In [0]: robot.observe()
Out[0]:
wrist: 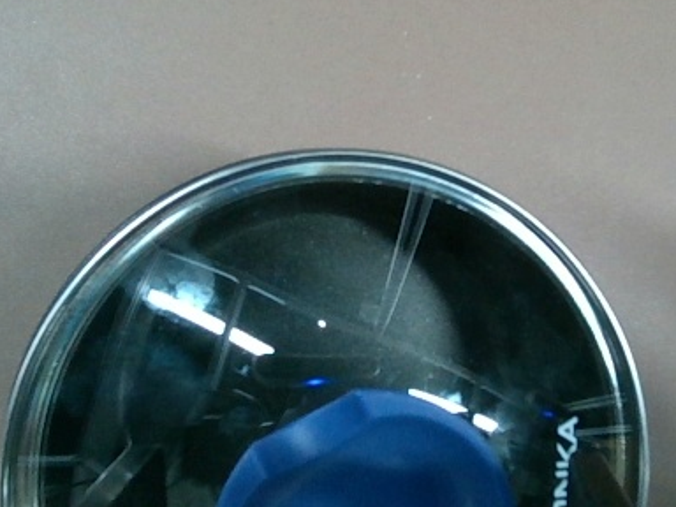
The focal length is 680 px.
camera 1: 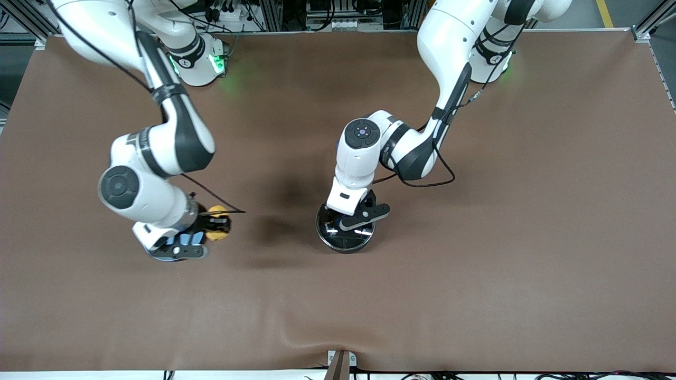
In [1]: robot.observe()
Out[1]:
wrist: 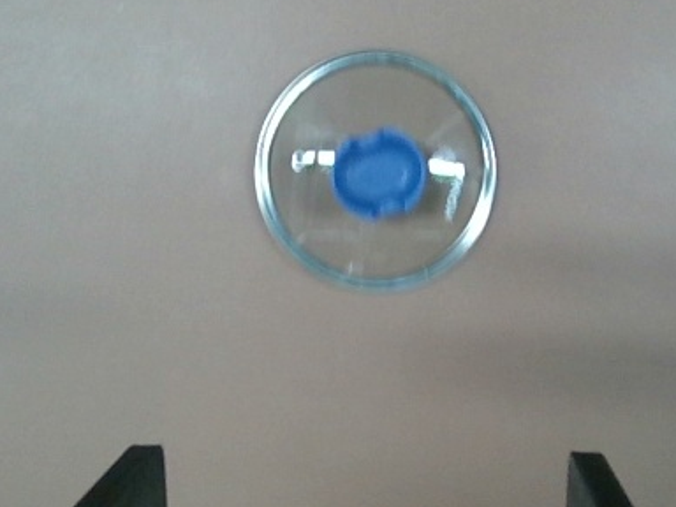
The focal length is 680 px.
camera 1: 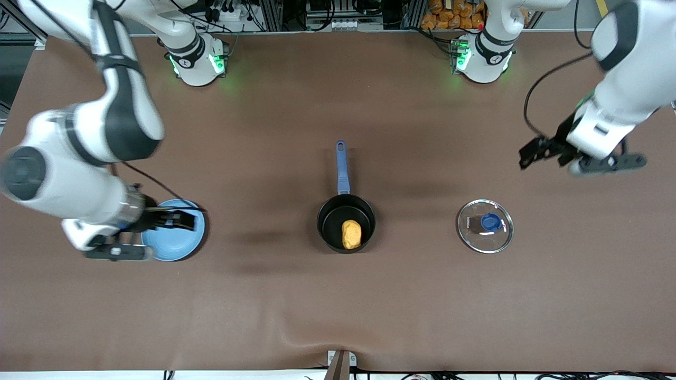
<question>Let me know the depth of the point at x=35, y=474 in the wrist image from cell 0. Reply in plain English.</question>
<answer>Depth: 18.3 centimeters.</answer>
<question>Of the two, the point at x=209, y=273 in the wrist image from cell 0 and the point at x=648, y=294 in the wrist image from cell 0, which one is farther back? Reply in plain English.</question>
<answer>The point at x=648, y=294 in the wrist image from cell 0 lies farther out.</answer>
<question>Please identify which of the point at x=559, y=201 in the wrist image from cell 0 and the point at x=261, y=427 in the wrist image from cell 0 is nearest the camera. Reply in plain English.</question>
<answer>The point at x=261, y=427 in the wrist image from cell 0 sits closer.</answer>
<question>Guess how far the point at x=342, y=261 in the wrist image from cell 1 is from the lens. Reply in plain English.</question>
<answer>I'd estimate 50.9 centimeters.</answer>
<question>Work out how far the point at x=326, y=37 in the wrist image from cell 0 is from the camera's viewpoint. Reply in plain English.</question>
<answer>Somewhere near 26.9 centimeters.</answer>
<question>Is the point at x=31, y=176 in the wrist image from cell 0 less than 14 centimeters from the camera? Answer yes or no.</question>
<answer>no</answer>
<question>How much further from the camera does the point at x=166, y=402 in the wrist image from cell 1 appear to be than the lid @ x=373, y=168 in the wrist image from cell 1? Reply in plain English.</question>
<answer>That's about 9.0 centimeters.</answer>
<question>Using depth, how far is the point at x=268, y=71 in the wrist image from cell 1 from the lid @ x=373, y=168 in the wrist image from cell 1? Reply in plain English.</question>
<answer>Roughly 11.6 centimeters in a straight line.</answer>
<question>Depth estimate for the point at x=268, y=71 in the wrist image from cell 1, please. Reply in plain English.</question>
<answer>The depth is 49.2 centimeters.</answer>
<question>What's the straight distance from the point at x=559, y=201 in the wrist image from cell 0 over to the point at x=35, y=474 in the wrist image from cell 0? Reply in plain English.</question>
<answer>Around 20.6 centimeters.</answer>
